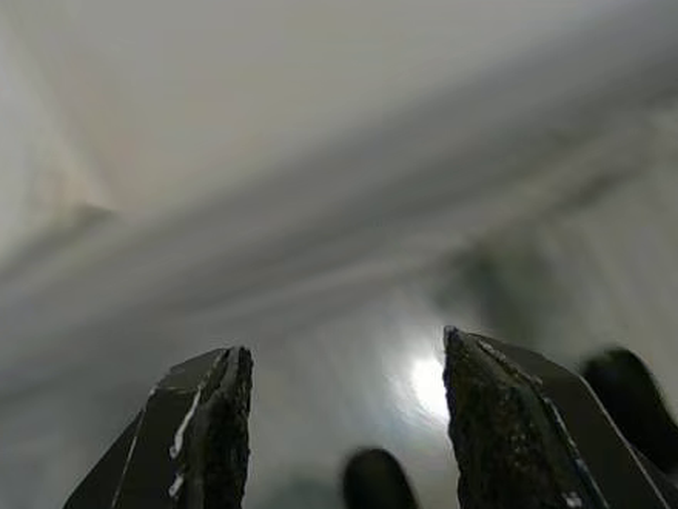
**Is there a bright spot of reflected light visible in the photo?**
Yes, there is.

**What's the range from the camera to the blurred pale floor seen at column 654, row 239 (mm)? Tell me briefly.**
Close to 670 millimetres.

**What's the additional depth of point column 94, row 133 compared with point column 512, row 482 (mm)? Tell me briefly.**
Looks like 145 millimetres.

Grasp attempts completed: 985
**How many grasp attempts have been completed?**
985 grasp attempts

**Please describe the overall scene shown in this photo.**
Two dark, worn gripper jaws extend into the view from the bottom edge. Behind them is a heavily blurred, pale grey setting with diagonal bands and a shiny surface. Two dark, rounded shapes that resemble the tips of shoes appear near the bottom.

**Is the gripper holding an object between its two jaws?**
No, there is nothing held between the jaws.

